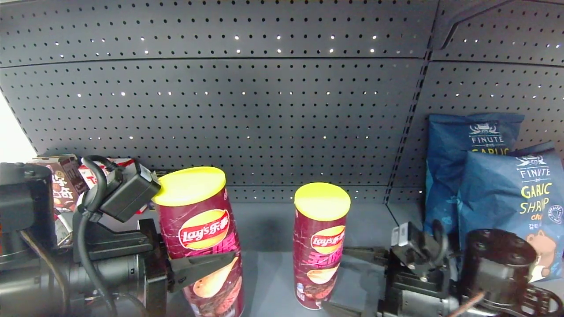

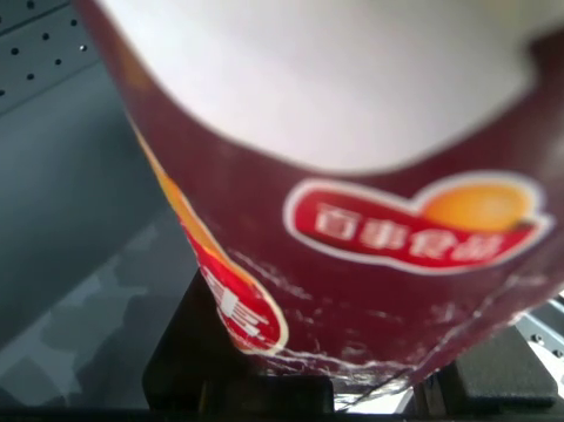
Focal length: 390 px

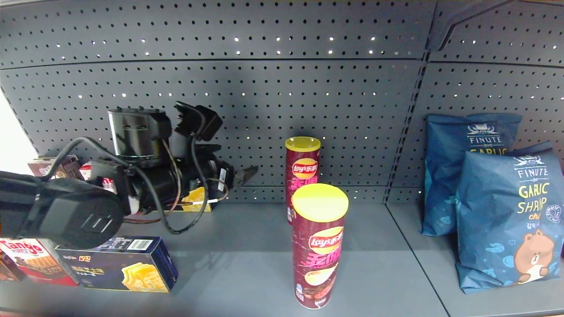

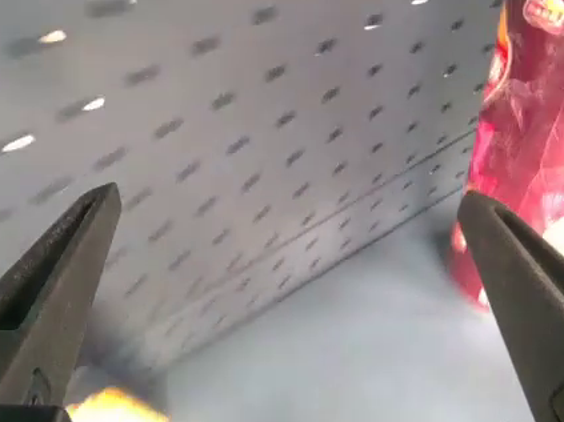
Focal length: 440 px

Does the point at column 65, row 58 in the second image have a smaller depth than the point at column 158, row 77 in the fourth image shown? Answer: no
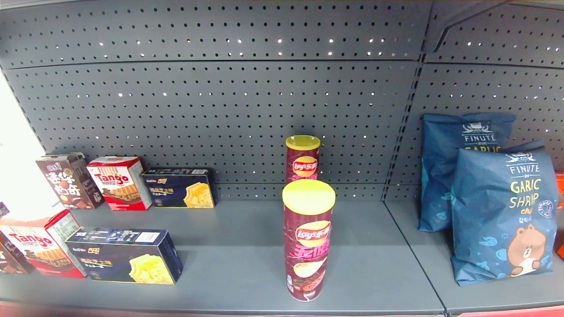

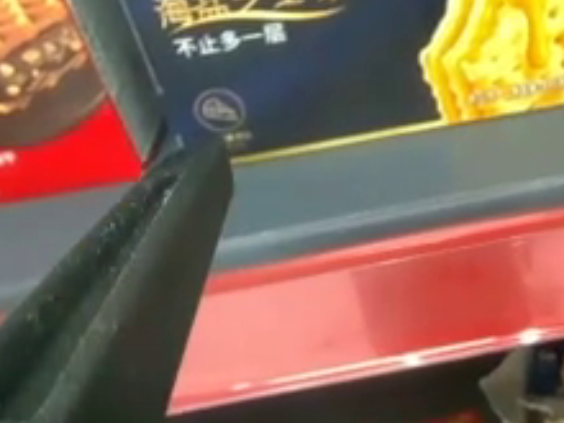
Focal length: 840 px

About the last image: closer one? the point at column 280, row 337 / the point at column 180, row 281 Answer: the point at column 180, row 281
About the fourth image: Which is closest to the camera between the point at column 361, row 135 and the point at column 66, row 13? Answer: the point at column 66, row 13
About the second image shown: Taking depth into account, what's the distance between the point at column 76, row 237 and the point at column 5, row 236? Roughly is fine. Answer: 43 mm
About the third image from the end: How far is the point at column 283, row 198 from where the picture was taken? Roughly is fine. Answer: 211 mm
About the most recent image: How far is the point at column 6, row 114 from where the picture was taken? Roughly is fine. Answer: 297 mm
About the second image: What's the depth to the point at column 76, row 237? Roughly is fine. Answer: 258 mm
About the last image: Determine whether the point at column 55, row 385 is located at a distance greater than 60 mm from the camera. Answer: yes
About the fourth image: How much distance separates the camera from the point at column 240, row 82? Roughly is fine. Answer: 156 mm
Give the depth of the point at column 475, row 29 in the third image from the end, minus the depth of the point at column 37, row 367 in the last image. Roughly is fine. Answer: 124 mm
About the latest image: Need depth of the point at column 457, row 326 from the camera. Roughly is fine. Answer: 247 mm
